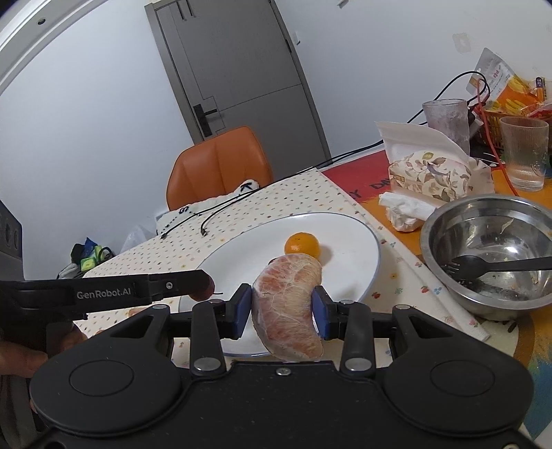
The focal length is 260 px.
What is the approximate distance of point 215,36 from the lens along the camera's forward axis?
1.36m

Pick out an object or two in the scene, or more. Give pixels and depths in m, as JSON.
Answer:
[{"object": "pomelo segment", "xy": [288, 311], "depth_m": 0.117}, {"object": "fork", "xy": [496, 266], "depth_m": 0.166}]

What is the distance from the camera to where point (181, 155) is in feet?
3.34

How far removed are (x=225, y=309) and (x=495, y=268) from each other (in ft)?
0.71

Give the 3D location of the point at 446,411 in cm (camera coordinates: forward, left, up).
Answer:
(3.5, -3.3, -3.8)

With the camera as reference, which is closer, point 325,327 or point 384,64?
point 325,327

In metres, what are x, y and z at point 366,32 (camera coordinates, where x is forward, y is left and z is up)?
(0.763, -0.327, 0.770)

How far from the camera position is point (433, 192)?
28.4cm

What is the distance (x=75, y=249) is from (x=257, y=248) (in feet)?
6.75

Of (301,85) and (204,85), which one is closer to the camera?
(204,85)

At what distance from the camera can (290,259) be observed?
0.489ft

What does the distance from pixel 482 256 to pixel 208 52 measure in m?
1.85

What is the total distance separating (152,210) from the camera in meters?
1.73

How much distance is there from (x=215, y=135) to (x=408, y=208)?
1615mm

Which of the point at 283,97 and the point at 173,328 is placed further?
the point at 283,97

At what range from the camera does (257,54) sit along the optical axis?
148.0 cm

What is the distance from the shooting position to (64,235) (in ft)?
5.21

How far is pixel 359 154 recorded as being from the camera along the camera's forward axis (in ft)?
2.00
